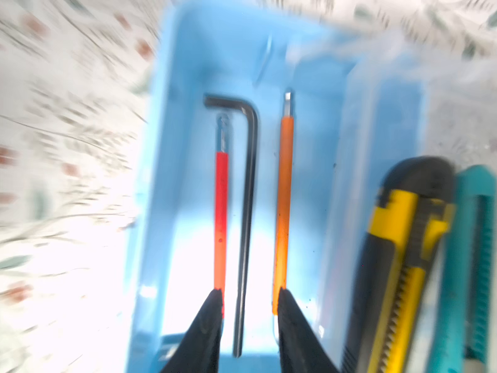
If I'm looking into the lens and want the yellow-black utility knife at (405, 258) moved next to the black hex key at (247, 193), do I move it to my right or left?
right

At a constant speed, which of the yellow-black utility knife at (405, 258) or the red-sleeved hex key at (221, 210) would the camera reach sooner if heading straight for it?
the yellow-black utility knife

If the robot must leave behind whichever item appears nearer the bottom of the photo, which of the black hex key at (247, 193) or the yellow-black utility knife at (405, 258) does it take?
the black hex key

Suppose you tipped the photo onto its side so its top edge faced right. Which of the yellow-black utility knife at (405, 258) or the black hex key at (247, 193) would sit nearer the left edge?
the yellow-black utility knife

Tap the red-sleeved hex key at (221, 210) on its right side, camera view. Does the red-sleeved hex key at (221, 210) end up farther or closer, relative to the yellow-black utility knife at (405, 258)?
farther

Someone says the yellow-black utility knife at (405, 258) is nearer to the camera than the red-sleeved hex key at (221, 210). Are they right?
yes

